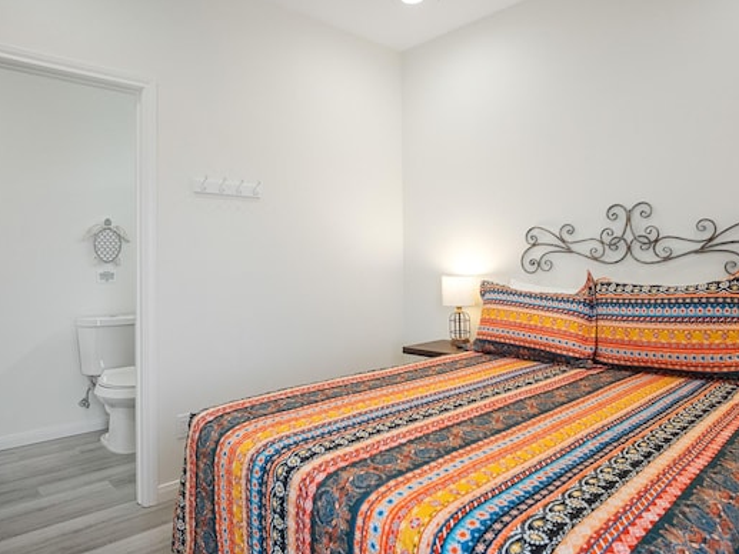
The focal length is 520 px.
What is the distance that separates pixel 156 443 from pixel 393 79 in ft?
9.49

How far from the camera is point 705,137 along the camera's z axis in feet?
8.09

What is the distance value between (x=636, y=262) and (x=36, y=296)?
3.81 m

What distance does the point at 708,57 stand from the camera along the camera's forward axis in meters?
2.46

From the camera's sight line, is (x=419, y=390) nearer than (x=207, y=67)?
Yes

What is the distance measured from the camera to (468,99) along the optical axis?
3490 millimetres

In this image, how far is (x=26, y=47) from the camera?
7.52ft

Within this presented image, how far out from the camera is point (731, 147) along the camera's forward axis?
7.84 ft

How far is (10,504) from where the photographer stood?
2641 millimetres

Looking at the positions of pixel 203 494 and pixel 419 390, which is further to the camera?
pixel 419 390

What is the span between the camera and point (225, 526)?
1.53 m

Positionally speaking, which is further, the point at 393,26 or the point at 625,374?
the point at 393,26

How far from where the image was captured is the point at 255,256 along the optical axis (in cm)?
307

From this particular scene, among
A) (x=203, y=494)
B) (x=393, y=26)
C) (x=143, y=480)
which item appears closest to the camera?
(x=203, y=494)

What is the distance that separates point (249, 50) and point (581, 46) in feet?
6.19

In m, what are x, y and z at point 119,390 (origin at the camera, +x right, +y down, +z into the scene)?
(-1.54, 0.70, 3.25)

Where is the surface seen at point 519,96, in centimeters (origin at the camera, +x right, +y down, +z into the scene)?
(93, -112, 322)

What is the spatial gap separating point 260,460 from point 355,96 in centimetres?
282

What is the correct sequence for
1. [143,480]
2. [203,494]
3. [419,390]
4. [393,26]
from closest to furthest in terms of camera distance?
[203,494]
[419,390]
[143,480]
[393,26]

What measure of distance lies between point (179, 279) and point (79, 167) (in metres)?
1.74

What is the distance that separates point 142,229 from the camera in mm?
2651

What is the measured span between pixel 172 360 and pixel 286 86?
5.75 feet

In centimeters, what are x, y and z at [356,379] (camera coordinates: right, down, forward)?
(-5, 42, 217)
